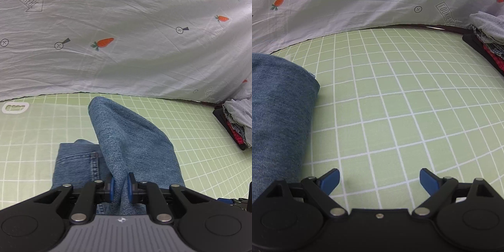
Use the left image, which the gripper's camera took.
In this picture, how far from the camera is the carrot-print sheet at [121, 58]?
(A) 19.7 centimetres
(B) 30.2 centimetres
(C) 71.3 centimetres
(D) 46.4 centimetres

D

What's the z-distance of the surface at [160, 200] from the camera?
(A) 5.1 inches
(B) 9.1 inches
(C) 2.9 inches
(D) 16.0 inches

C

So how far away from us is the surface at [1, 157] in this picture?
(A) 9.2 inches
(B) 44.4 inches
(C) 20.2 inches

A

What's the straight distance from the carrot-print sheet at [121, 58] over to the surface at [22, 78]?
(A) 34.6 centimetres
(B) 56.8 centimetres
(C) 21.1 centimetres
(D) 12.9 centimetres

A

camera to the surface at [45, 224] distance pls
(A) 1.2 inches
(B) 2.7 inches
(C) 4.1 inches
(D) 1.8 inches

D

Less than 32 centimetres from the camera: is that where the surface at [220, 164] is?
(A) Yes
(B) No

B

